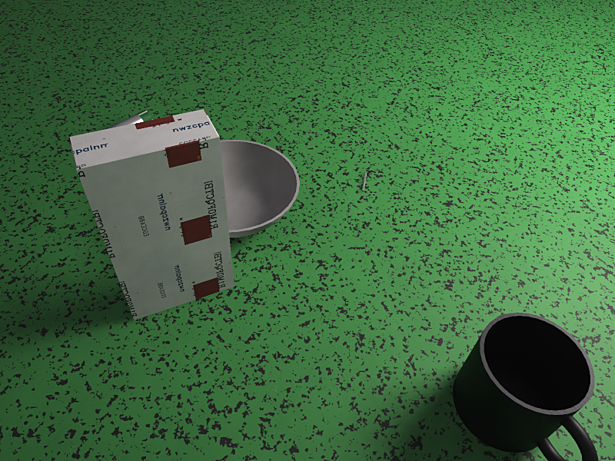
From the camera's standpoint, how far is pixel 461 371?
40.8 cm

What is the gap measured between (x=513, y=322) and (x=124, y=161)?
32.1 cm

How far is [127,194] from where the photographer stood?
35.0cm

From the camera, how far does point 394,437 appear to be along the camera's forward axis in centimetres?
39.3

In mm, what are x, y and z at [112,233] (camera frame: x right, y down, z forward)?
(-147, 3, 370)

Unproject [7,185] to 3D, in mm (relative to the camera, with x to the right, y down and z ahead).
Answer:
(-347, -52, 565)

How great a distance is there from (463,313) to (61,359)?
37.1 cm

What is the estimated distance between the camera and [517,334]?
40.8cm

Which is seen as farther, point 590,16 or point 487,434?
point 590,16

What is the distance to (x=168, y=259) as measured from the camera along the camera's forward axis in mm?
416

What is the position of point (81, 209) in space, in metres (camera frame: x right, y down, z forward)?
(-0.252, -0.024, 0.546)

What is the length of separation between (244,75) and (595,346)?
1.925ft

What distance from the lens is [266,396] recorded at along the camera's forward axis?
41.1 cm

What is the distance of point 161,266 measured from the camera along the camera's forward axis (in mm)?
419

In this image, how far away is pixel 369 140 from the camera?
65.9 cm

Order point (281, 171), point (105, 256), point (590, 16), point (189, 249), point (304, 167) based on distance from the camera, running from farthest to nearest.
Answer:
point (590, 16)
point (304, 167)
point (281, 171)
point (105, 256)
point (189, 249)

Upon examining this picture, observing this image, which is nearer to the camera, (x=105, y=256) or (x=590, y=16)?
(x=105, y=256)

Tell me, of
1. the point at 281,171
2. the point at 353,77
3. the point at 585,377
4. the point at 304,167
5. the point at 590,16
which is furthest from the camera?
the point at 590,16

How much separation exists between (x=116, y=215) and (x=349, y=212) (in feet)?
0.914

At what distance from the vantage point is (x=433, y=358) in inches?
17.44

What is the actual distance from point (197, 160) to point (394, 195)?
29.6cm

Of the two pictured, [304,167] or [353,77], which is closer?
[304,167]

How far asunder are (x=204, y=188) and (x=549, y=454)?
331 millimetres
